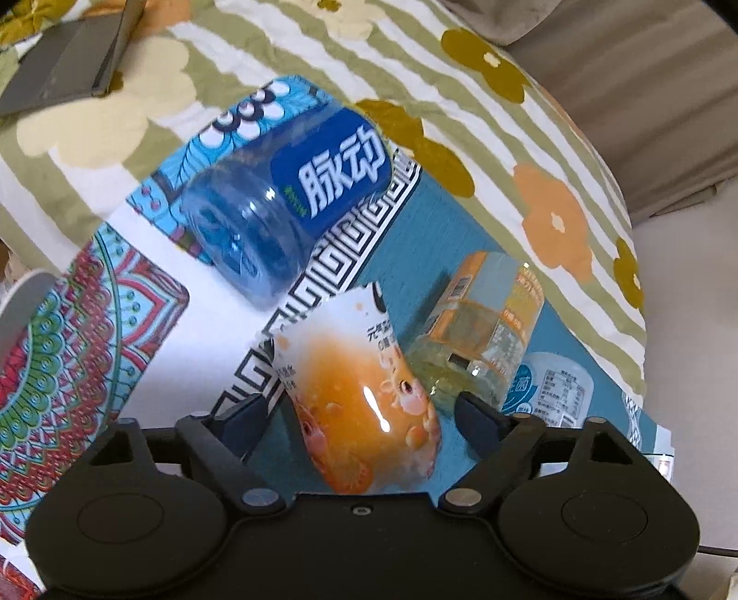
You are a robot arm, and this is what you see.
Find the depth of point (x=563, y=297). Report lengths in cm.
~58.3 cm
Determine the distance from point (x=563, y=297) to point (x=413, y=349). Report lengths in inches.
~21.9 in
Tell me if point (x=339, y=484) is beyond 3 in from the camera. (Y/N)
Y
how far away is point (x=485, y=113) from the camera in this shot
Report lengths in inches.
~23.2 in
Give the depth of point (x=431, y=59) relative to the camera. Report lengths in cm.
~57.2 cm
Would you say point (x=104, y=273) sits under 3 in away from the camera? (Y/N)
N
